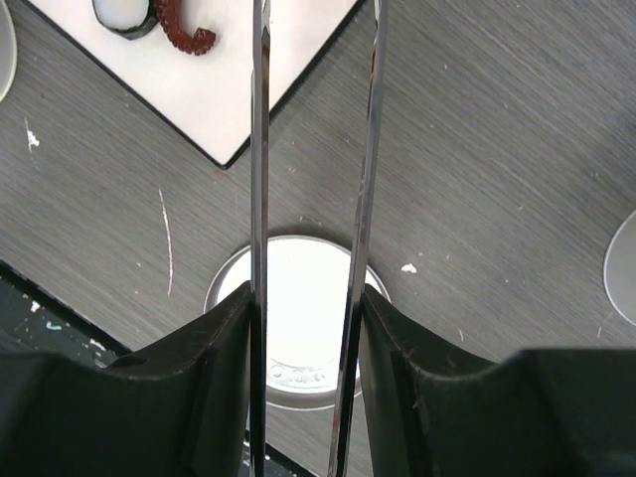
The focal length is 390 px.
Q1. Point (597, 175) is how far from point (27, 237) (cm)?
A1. 40.2 centimetres.

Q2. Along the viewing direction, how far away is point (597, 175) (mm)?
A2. 245 millimetres.

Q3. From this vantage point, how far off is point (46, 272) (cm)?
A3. 30.0 centimetres.

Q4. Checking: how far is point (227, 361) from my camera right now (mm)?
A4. 89 millimetres.

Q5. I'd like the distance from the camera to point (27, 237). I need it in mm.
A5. 293 millimetres.

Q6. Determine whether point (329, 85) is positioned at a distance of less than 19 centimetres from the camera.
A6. No.

